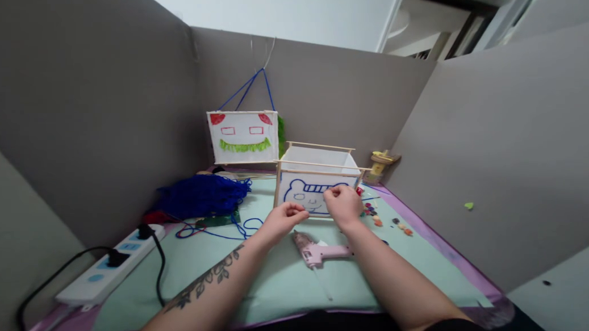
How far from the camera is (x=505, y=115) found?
0.459m

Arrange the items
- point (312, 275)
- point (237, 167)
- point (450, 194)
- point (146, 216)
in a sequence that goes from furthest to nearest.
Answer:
1. point (237, 167)
2. point (450, 194)
3. point (146, 216)
4. point (312, 275)

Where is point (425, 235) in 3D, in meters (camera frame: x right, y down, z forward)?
(0.373, 0.264, 0.491)

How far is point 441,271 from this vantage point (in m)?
0.382

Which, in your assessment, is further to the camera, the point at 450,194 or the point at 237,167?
the point at 237,167

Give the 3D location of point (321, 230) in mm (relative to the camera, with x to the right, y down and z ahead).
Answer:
(71, 224, 454)

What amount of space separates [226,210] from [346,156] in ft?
1.414

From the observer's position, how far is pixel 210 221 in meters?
0.440

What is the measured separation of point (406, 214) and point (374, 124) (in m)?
0.833

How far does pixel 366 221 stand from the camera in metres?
0.519

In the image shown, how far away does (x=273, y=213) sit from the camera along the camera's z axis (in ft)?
1.199

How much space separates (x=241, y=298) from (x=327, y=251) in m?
0.188

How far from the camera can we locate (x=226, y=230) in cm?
42.4

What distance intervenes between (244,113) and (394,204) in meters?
0.655

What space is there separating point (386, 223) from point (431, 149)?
0.356 meters

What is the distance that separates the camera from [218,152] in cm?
53.4

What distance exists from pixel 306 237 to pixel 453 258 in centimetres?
37.2

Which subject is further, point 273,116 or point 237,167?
point 237,167

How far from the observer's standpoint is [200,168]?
669 mm

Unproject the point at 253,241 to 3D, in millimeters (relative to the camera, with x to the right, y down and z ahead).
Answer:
(-73, 179, 309)

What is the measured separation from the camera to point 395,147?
0.741 metres

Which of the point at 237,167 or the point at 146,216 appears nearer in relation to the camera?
the point at 146,216

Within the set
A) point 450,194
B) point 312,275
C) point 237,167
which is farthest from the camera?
point 237,167
